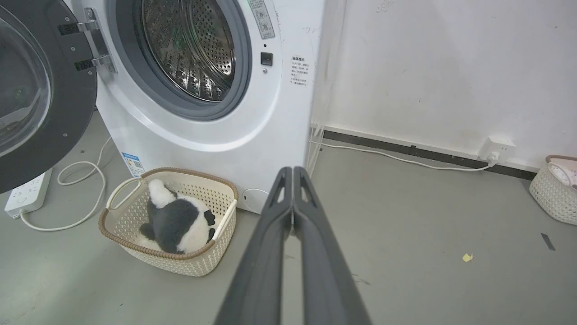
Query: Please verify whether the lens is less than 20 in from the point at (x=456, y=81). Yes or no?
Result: No
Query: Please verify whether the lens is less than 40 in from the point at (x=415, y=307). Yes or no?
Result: Yes
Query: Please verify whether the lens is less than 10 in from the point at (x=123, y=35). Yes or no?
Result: No
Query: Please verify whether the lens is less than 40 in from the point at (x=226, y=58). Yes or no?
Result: Yes
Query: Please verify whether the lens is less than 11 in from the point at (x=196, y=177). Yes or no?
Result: No
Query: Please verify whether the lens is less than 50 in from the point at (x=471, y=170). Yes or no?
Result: Yes
